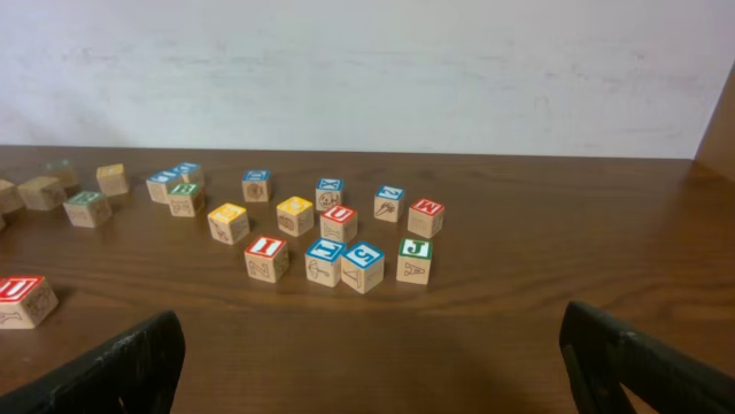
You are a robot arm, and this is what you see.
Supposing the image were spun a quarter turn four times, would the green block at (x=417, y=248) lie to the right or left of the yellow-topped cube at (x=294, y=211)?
Right.
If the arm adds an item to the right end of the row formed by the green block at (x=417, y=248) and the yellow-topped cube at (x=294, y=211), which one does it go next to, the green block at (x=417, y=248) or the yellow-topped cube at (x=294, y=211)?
The green block.
